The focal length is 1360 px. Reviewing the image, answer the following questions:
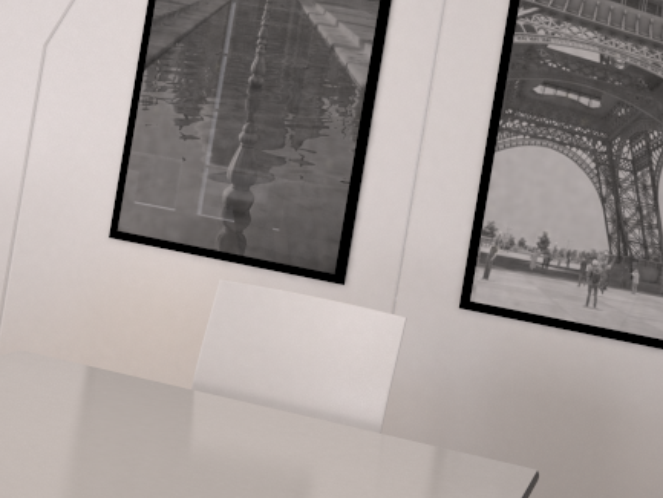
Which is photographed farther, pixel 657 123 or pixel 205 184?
pixel 205 184

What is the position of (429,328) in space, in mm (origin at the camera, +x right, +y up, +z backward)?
(291, -233, -4085)

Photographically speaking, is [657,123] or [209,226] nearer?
[657,123]

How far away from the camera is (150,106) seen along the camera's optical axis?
427 cm

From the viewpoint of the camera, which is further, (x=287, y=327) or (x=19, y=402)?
(x=287, y=327)

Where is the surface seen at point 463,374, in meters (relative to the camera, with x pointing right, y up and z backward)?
(0.39, -0.37, -4.06)

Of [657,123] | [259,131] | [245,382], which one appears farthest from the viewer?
[259,131]

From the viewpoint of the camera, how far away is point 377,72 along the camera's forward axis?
4.08m

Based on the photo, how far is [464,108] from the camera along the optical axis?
4.02m

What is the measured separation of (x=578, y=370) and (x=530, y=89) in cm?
82

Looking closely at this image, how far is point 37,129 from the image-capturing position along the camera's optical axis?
14.4 ft

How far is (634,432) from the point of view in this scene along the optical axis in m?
3.94

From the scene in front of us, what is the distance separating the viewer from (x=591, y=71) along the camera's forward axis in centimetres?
390

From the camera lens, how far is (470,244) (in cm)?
403

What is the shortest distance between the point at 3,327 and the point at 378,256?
1.28m

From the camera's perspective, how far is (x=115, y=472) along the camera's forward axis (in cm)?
231

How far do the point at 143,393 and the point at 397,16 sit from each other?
1623 mm

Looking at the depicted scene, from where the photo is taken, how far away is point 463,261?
13.3 feet

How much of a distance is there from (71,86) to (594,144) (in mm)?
1676

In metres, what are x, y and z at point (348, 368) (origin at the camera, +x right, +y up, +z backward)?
(0.04, -0.28, -3.24)

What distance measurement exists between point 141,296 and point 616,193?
1509 mm

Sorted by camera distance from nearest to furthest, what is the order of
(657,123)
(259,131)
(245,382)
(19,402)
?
1. (19,402)
2. (245,382)
3. (657,123)
4. (259,131)

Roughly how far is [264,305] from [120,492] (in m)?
1.16
